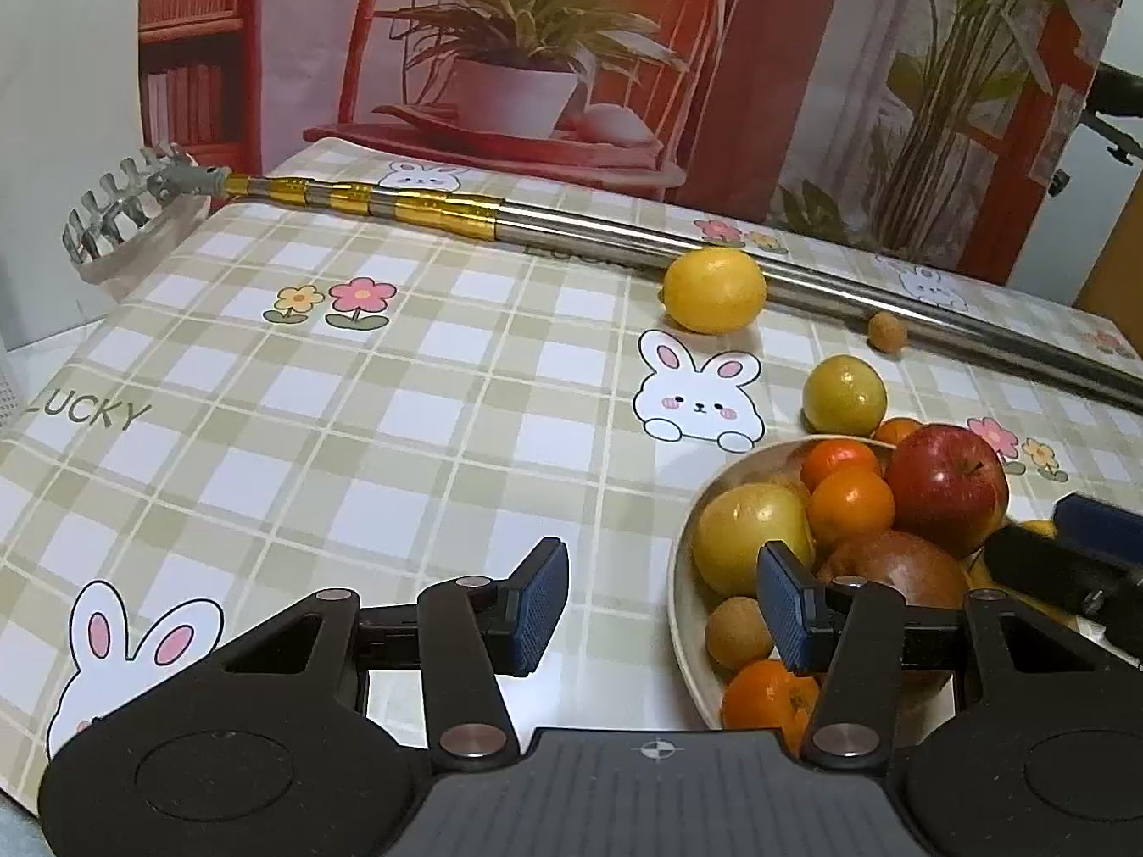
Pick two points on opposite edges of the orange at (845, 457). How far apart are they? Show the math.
Actual size ≈ 3.3 cm
Endpoints: (801, 470), (871, 450)
Size in the image = √((871 − 801)² + (470 − 450)²) = 73 px
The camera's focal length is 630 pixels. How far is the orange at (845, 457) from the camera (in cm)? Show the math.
Depth = focal length × actual size / size in the image = 630 × 3.3 / 73 = 28.5 cm
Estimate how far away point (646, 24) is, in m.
0.595
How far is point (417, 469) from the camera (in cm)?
25.7
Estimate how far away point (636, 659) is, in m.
0.215
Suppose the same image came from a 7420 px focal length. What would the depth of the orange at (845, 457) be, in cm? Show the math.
Depth = focal length × actual size / size in the image = 7420 × 3.3 / 73 = 335.4 cm
